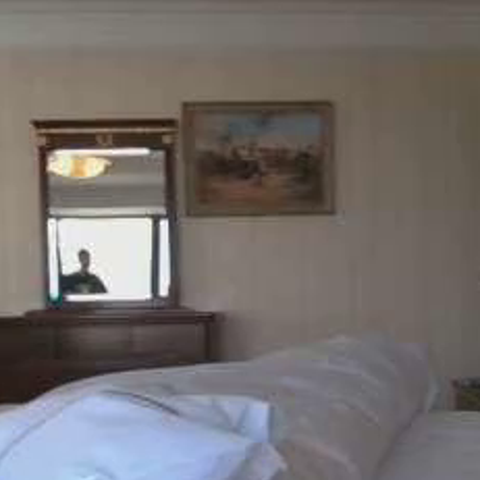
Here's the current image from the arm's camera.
[request] What depth does the camera see the dresser seen at (34, 352) at? Use a full sentence.
[reply] The depth at the dresser seen at (34, 352) is 392 centimeters.
[request] Could you tell me the width of the framed painting? Use a full sentence.
[reply] The framed painting has a width of 79 centimeters.
[request] How far from the camera would you say the framed painting is? Use a full sentence.
[reply] Judging by eye, the framed painting is 439 centimeters from the camera.
